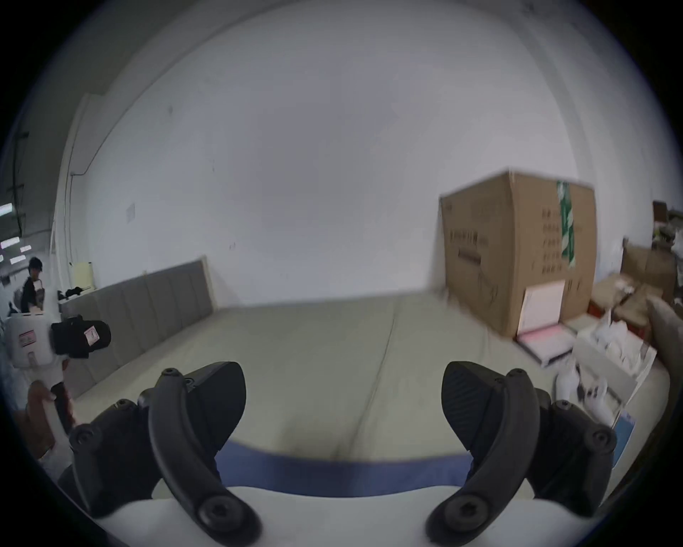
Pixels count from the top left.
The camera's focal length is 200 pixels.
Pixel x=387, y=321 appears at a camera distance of 77.6 centimetres.
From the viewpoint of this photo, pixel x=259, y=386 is 46.4 centimetres away.
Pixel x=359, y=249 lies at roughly 107.9 centimetres from the camera.
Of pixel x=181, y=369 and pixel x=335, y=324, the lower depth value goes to pixel x=181, y=369.
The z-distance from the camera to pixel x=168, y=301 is 83.2 centimetres.
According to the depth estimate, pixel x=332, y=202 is 104.2 centimetres from the camera.
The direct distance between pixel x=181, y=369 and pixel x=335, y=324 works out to 63.4 centimetres.
